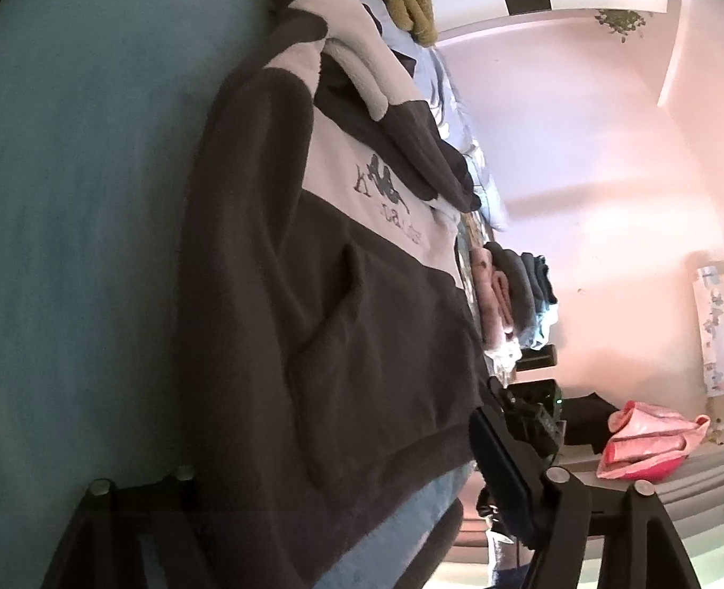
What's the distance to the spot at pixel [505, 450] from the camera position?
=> about 79 mm
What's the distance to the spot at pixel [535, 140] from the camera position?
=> about 2169 mm
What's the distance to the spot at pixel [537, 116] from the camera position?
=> about 2162 mm
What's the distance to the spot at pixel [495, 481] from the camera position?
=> about 78 mm
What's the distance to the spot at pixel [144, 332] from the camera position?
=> about 97 mm
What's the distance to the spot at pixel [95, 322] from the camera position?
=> about 80 mm
